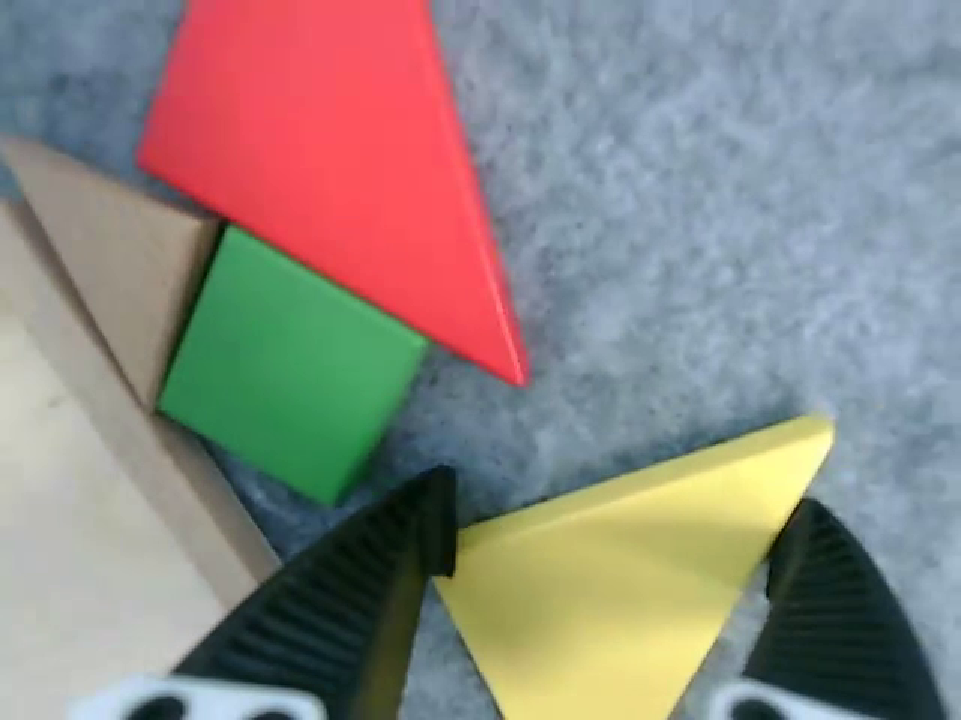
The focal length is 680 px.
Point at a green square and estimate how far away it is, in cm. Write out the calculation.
Position in the image: (293, 362)
Edge pixels: (190, 316), (385, 428)
Apparent size = sqrt((385 - 190)^2 + (428 - 316)^2) = 225 px
True size: about 3.5 cm
Depth = focal length * true size / apparent size = 680 * 3.5 / 225 = 10.6 cm
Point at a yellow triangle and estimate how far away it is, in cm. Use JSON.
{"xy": [623, 602], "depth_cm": 11.2}
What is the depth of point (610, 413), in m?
0.108
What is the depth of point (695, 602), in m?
0.110
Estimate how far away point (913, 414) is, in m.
0.101
